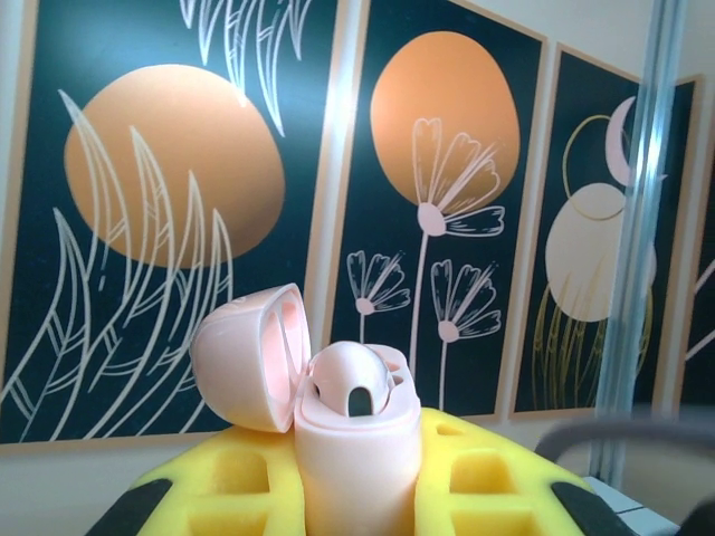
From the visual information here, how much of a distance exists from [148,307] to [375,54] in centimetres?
43.0

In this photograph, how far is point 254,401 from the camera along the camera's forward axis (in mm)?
68

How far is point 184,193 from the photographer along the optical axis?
501mm

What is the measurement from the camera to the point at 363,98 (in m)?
0.584

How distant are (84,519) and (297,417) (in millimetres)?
564

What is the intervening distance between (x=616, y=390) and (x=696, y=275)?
0.810 feet

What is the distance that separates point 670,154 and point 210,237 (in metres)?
0.802

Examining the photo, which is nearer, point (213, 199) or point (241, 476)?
point (241, 476)

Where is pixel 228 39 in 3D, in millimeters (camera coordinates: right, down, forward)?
(-147, -267, 507)

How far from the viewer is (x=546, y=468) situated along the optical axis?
0.217ft

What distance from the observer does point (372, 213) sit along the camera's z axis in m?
0.603

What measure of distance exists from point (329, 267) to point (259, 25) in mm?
304

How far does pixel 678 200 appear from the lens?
0.769 m

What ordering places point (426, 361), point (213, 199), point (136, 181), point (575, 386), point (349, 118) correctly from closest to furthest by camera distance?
point (136, 181) → point (213, 199) → point (349, 118) → point (426, 361) → point (575, 386)

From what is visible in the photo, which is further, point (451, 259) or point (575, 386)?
point (575, 386)

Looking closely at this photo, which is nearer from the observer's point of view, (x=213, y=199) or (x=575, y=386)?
(x=213, y=199)

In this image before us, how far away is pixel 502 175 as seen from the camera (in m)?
0.693

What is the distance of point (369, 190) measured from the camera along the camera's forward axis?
598 mm

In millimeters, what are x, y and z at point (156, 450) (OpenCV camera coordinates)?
(-230, 209, 508)

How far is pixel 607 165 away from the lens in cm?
79.4

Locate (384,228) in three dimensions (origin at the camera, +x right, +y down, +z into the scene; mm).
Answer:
(41, -58, 612)

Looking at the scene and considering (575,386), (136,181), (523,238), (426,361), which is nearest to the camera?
(136,181)
